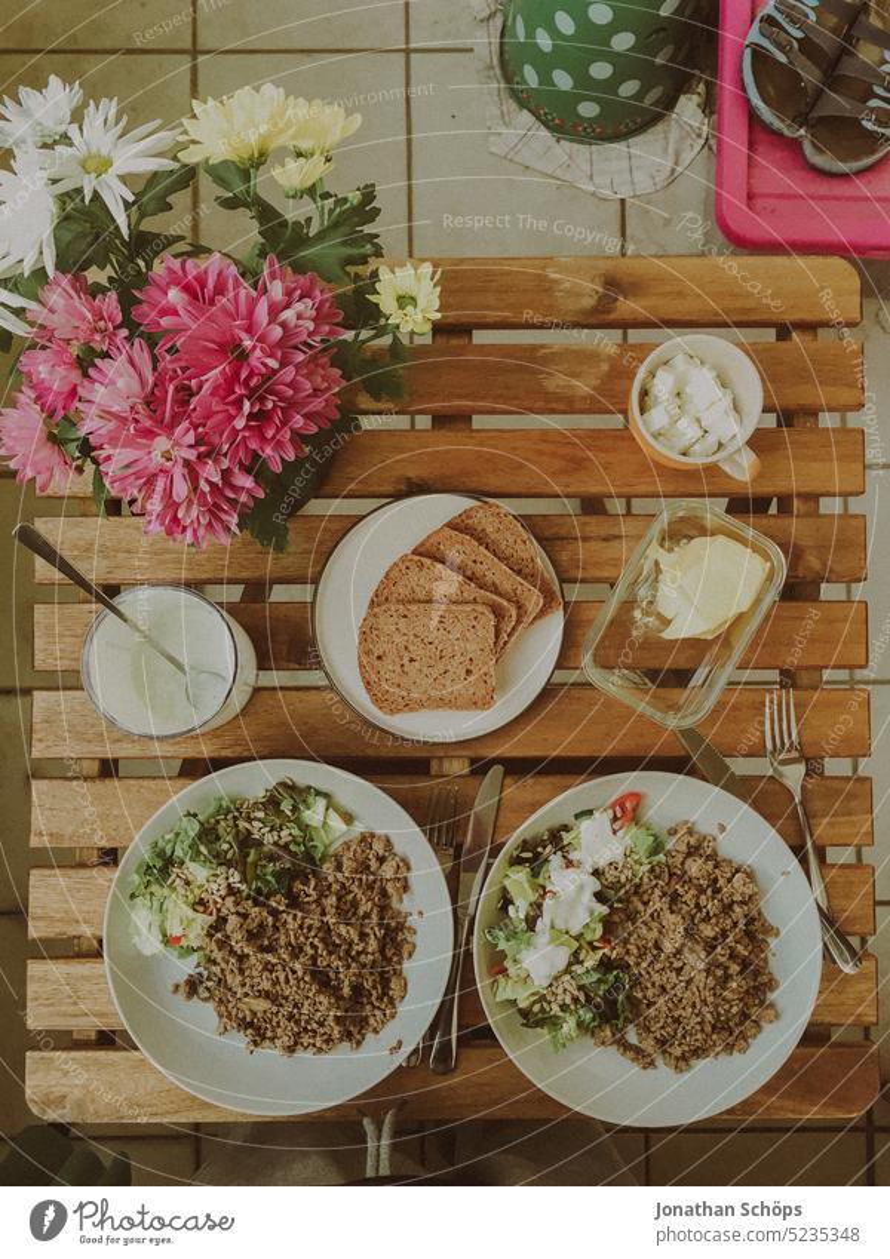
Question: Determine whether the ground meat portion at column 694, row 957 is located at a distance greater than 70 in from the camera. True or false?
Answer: false

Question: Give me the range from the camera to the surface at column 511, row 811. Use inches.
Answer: Roughly 41.0 in.

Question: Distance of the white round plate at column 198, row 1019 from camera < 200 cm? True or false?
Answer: true

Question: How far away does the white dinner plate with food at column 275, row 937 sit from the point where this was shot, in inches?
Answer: 39.7 in.

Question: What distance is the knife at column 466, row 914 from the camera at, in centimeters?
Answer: It's 103.7 cm away.

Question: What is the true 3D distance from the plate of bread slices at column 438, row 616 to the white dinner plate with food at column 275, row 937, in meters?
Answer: The distance is about 0.246 m.

